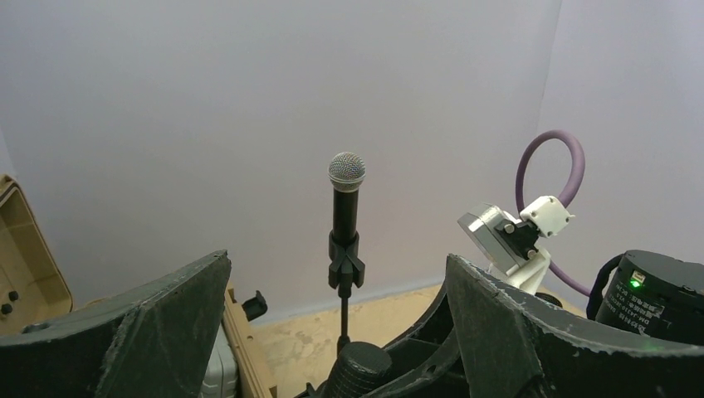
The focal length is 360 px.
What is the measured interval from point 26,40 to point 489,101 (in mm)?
922

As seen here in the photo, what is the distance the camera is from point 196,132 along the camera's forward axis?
2.205ft

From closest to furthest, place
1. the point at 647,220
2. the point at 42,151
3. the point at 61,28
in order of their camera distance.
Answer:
1. the point at 61,28
2. the point at 42,151
3. the point at 647,220

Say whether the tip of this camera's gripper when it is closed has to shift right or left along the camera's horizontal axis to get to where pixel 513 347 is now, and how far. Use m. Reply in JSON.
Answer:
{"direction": "right", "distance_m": 0.045}

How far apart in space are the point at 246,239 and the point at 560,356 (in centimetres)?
77.5

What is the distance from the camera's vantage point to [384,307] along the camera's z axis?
924 mm

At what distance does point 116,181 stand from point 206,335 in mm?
662

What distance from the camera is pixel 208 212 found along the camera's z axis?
734 mm

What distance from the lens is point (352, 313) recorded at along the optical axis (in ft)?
2.93

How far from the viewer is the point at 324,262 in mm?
887

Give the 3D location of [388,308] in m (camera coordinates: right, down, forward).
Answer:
(0.081, 0.273, 0.919)

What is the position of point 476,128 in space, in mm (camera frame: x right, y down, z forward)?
(310, -191, 930)

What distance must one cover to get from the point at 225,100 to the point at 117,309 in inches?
25.87

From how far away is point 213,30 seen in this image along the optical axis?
62.6cm

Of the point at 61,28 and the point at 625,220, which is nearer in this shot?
the point at 61,28

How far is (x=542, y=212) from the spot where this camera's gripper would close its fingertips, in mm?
126

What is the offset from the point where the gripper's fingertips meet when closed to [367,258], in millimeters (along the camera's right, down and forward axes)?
(34, 123, 787)

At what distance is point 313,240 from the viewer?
0.85 m

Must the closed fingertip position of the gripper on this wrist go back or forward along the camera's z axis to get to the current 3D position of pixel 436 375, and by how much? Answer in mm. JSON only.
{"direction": "forward", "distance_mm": 52}

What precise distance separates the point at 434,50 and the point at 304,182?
0.42m

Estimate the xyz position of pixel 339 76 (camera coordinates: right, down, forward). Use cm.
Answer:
(-3.8, -26.1, 74.0)

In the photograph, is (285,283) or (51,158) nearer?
(51,158)

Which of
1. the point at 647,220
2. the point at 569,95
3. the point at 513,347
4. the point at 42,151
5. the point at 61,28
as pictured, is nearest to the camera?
the point at 513,347

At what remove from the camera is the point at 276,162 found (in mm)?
752

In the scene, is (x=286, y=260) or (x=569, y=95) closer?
(x=286, y=260)

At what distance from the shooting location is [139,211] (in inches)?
26.78

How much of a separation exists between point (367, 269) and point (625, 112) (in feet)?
2.35
